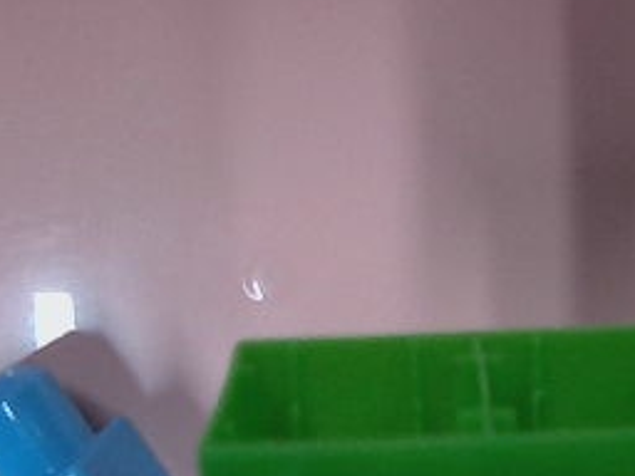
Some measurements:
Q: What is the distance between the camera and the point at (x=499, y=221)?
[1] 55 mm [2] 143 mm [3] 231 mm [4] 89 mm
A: 3
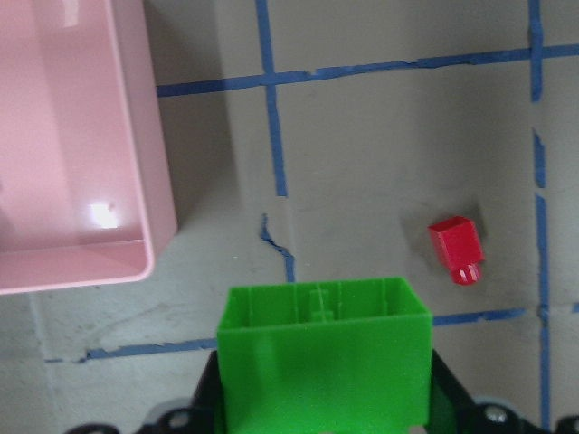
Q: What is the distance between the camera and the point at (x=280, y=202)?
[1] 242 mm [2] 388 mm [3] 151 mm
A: 2
